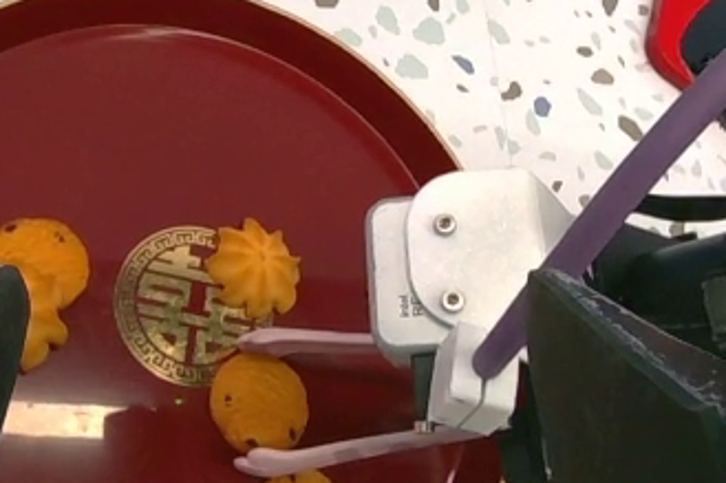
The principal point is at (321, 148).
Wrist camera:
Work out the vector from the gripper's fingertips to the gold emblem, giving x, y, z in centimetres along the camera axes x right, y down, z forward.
(-5.0, 5.1, 21.1)

